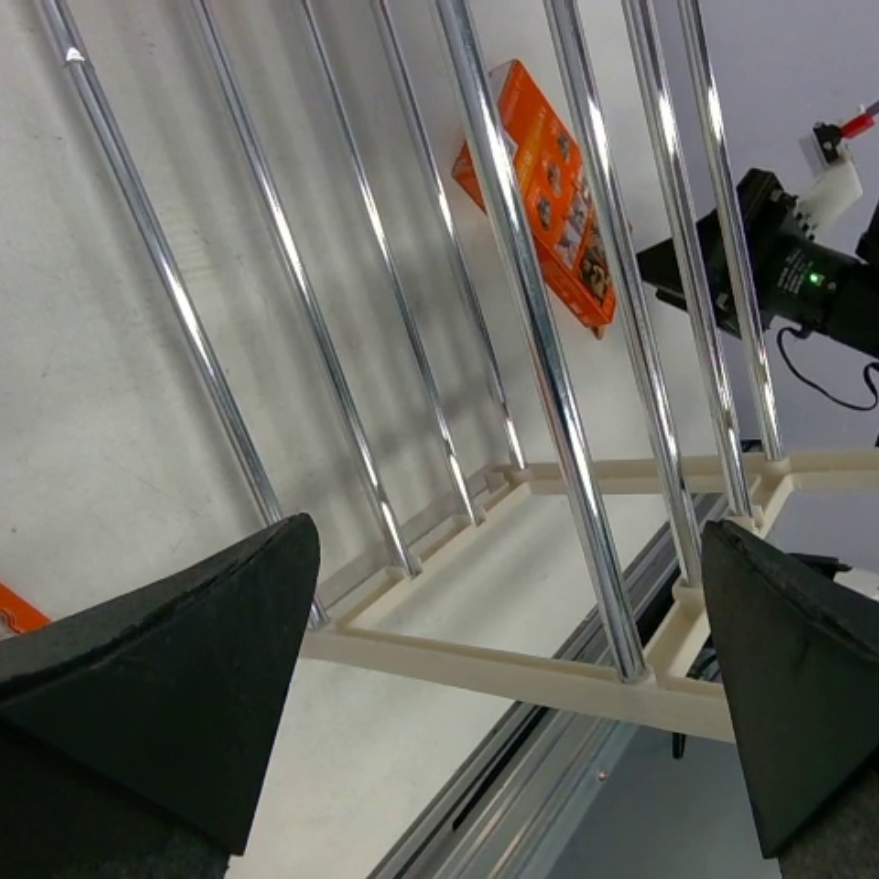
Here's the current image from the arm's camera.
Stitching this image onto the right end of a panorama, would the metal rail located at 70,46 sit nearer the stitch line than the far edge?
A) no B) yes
B
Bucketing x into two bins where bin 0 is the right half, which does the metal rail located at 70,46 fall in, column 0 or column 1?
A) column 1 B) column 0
A
